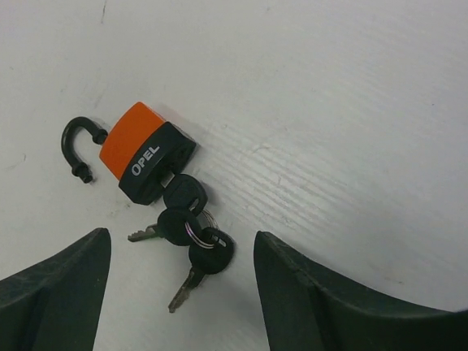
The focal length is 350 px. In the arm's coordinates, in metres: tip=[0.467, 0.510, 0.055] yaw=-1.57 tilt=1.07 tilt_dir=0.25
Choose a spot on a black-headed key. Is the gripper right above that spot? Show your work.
Black-headed key: at (211, 260)
Going straight down, the gripper lands at: (204, 238)
Offset right in the picture ≈ 0.001 m
Offset up in the picture ≈ -0.010 m
Picture right, in the arm's axes = (cos(yaw), sin(yaw)) = (cos(-1.57), sin(-1.57)) = (0.001, -1.000)
Picture up, in the arm's axes = (-sin(yaw), cos(yaw)) = (1.000, 0.001)
Move = offset right × picture right + offset up × picture up = 0.001 × (0.001, -1.000) + (-0.010) × (1.000, 0.001) = (-0.010, -0.001) m
New position = tip + move = (0.467, 0.510) + (-0.010, -0.001) = (0.457, 0.509) m
Length of the move = √((-0.010)² + (-0.001)²) = 0.010 m
Lined up (within 0.02 m)? 0.010 < 0.02, so yes
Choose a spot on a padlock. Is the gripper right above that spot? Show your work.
Padlock: at (146, 152)
Going straight down, the gripper lands at: (204, 238)
Offset right in the picture ≈ -0.027 m
Offset up in the picture ≈ 0.044 m
Picture right, in the arm's axes = (cos(yaw), sin(yaw)) = (cos(-1.57), sin(-1.57)) = (0.001, -1.000)
Picture up, in the arm's axes = (-sin(yaw), cos(yaw)) = (1.000, 0.001)
Move = offset right × picture right + offset up × picture up = -0.027 × (0.001, -1.000) + 0.044 × (1.000, 0.001) = (0.044, 0.027) m
New position = tip + move = (0.467, 0.510) + (0.044, 0.027) = (0.511, 0.537) m
Length of the move = √(0.044² + 0.027²) = 0.052 m
Lined up (within 0.02 m)? 0.052 ≥ 0.02, so no
